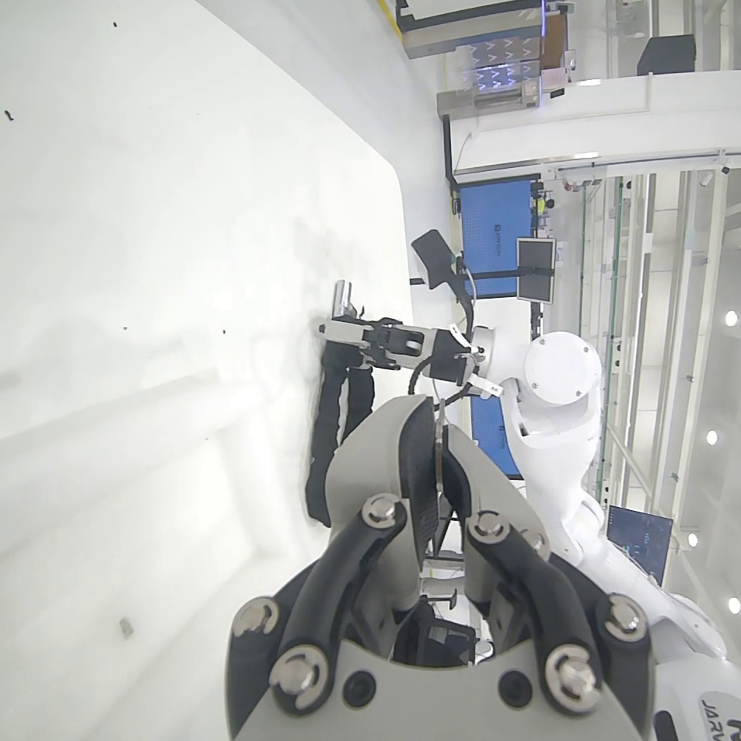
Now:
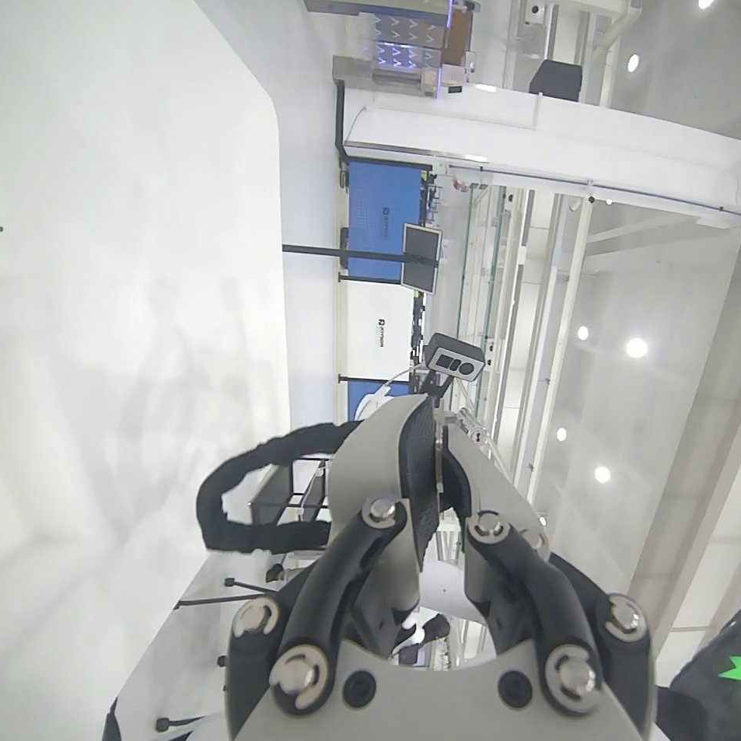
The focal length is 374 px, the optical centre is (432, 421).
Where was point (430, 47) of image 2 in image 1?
[527, 59]
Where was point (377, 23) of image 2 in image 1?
[474, 52]
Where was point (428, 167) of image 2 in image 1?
[537, 176]
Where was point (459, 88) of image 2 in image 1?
[562, 90]
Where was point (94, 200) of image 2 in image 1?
[281, 296]
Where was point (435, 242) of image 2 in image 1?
[550, 250]
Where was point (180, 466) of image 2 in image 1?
hidden
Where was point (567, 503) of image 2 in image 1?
[726, 519]
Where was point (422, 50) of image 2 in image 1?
[520, 64]
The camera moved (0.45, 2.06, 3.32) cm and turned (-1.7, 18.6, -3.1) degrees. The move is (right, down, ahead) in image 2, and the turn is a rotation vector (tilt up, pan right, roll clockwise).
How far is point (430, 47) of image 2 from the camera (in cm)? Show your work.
In image 1: (527, 59)
Lens distortion: too large to triangulate
Estimated depth ~ 280.0 cm
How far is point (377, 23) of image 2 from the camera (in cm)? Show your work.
In image 1: (474, 52)
Lens distortion: too large to triangulate
Estimated depth ~ 268.4 cm
